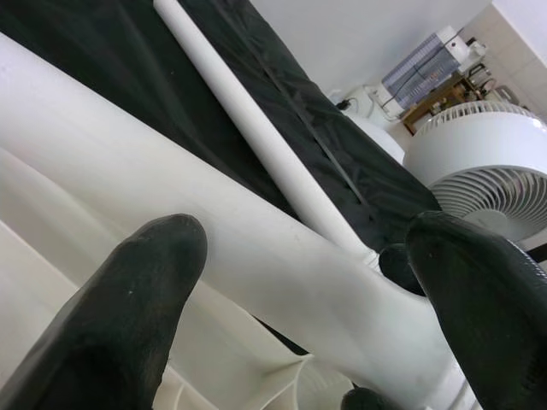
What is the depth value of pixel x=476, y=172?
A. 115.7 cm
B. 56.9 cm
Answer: B.
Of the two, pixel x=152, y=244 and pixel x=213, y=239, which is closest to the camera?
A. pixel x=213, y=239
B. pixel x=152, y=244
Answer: B.
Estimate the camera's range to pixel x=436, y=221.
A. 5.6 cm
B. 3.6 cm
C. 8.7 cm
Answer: C.
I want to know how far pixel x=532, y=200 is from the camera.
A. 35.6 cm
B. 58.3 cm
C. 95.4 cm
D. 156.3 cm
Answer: B.
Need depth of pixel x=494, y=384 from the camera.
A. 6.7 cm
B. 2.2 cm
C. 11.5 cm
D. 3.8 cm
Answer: A.
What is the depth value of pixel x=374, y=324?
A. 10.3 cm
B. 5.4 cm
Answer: A.
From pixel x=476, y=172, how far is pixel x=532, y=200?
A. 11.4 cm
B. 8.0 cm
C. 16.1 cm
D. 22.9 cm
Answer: A.
